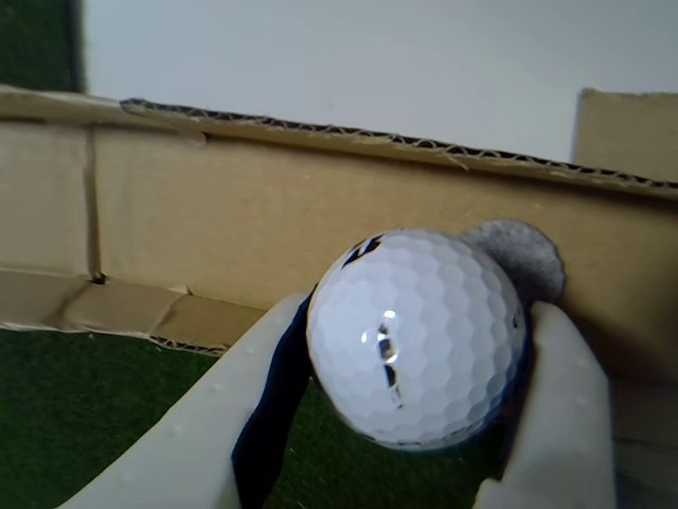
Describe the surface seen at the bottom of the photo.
It is a dark green surface that looks like artificial turf.
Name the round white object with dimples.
A golf ball
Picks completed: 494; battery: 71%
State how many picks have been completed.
494 picks have been completed.
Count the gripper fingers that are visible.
Two fingers
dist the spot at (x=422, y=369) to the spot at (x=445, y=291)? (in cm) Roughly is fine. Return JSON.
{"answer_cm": 2}
